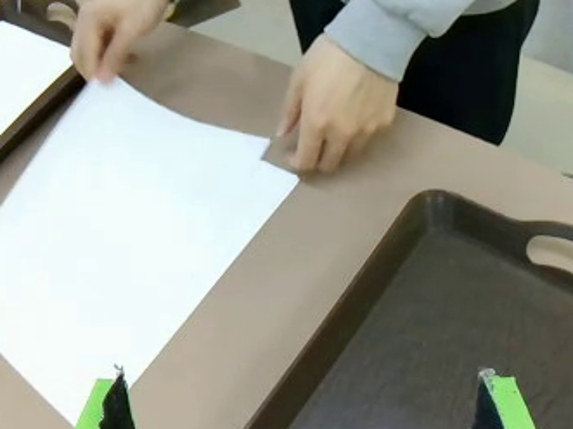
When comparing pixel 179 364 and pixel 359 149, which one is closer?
pixel 179 364

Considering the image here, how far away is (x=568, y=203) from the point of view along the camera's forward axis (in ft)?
1.66

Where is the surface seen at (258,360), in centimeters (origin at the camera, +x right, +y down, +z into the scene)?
(-2.2, 11.6, 48.4)

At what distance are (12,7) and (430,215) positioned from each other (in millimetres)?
701

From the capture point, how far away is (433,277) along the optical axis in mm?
488

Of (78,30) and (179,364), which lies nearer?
(179,364)

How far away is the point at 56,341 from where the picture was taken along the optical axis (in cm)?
52.7

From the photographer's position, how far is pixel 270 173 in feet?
1.92

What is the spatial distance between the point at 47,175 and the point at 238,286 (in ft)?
0.88

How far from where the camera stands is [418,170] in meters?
0.56

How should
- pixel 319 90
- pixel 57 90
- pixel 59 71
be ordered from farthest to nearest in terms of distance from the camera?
pixel 59 71 > pixel 57 90 > pixel 319 90

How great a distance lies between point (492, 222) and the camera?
1.594ft

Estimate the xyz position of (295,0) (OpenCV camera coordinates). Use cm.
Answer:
(1.2, -30.6, 85.9)

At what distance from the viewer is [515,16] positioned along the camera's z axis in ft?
2.33

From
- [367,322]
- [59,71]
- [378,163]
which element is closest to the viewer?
[367,322]

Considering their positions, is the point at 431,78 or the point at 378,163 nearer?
the point at 378,163

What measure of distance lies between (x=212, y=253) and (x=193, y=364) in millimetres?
104

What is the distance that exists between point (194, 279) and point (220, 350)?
0.07 m

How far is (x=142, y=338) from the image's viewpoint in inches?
20.22

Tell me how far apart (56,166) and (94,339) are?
22.0cm

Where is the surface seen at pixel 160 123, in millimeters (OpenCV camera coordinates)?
(-134, -96, 649)

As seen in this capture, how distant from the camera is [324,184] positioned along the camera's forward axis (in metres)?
0.57

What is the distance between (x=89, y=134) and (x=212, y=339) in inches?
11.66
